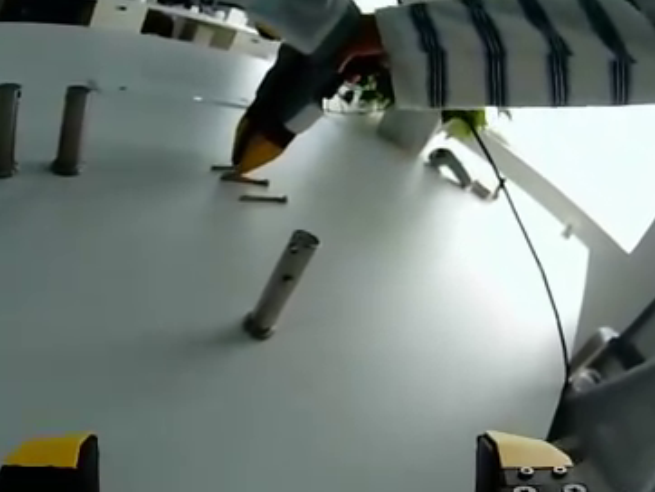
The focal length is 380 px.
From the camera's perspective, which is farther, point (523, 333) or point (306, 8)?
point (523, 333)

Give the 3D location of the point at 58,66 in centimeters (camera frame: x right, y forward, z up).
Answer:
(-38.5, 41.8, 28.0)

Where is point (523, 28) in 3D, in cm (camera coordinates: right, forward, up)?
(16.0, 23.9, 17.3)

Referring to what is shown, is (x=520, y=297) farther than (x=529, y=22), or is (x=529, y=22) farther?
(x=520, y=297)

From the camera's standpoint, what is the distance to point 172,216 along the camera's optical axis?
255 mm

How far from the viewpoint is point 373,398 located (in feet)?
0.672

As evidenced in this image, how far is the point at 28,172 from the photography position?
21.3 cm

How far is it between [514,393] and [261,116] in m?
0.330

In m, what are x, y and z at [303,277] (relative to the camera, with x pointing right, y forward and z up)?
(-0.017, 0.270, -0.022)

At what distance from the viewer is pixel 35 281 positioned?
0.501 ft

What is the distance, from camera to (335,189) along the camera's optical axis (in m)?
0.441

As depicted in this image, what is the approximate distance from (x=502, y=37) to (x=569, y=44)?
0.192 feet

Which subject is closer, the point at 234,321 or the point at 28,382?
the point at 28,382

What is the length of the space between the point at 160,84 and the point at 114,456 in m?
0.538

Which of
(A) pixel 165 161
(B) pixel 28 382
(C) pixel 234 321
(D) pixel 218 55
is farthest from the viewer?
(D) pixel 218 55

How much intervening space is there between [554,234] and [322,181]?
111.3 cm

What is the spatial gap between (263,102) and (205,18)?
3.165m

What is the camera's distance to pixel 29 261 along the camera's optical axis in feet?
0.525

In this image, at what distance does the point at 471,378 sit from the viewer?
266 millimetres

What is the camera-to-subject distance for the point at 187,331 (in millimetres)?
181

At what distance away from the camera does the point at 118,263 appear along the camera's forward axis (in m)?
0.194

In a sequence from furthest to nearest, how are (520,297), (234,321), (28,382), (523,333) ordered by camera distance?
(520,297) > (523,333) > (234,321) > (28,382)

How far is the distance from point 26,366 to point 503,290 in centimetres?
48.8
